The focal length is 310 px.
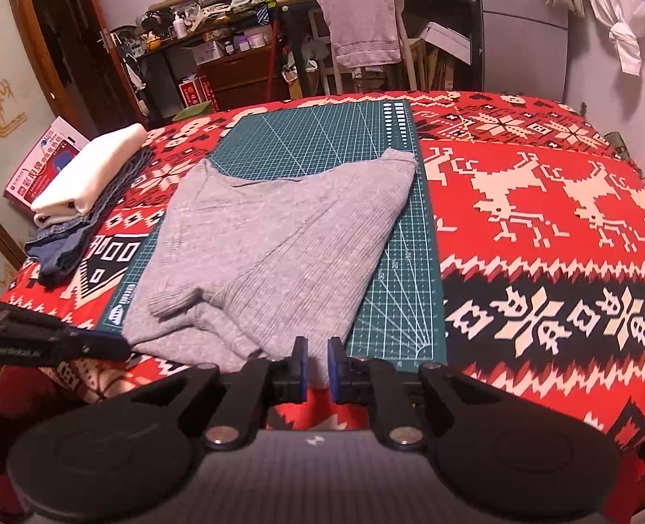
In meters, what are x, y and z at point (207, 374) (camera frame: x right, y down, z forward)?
(-0.034, 0.033, 0.084)

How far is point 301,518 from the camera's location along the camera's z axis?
1.37 inches

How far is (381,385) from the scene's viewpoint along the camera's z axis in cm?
7.9

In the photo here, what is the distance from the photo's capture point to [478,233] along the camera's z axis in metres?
0.238

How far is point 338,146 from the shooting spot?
14.68 inches

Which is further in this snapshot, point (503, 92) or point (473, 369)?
point (503, 92)

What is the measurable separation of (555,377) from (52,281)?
53.5cm

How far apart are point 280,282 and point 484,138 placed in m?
0.322

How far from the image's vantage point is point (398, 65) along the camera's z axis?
1348 mm

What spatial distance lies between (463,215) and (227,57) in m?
1.845

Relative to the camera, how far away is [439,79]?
54.40 inches

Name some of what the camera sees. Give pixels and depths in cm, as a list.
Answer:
- red patterned blanket (537,252): 21.2 cm
- ribbed cuff (169,299): 21.0 cm

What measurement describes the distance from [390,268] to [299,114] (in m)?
0.365

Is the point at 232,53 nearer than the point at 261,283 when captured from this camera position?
No

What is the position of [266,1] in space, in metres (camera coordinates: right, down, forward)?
(-0.288, -1.412, 1.239)

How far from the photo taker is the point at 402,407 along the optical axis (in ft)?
0.214

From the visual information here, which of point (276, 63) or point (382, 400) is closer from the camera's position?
point (382, 400)

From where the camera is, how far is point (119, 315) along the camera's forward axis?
0.244 meters
